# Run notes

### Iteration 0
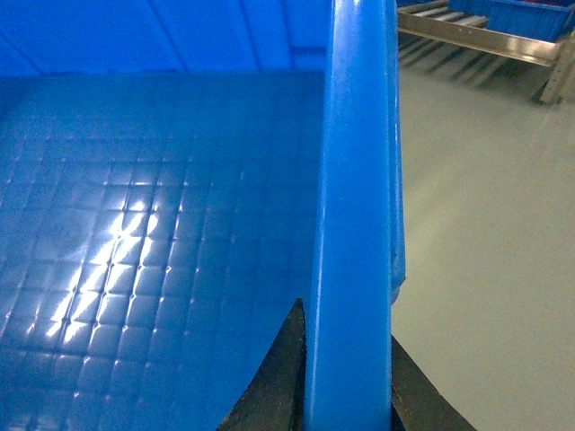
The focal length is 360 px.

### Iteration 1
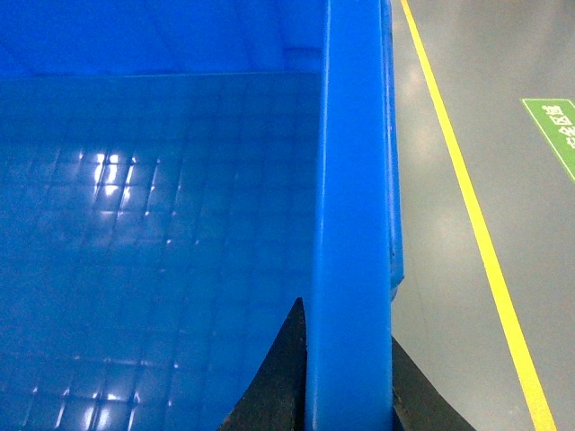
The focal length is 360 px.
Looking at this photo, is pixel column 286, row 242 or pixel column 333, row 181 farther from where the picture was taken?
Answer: Looks like pixel column 286, row 242.
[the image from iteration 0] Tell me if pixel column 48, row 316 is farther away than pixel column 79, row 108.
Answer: no
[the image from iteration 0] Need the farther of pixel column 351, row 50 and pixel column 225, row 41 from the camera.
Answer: The farther one is pixel column 225, row 41.
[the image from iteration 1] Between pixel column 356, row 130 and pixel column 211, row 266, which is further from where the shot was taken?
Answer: Pixel column 211, row 266 is deeper.
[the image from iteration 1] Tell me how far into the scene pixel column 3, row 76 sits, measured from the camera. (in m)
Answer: The depth is 0.291m.
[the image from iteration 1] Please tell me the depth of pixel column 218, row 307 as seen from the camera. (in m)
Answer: About 0.231m.
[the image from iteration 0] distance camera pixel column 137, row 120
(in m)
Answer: It's 0.291m away.
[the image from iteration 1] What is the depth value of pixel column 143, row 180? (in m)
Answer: That's 0.274m.
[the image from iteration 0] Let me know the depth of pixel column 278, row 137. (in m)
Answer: Somewhere near 0.267m.
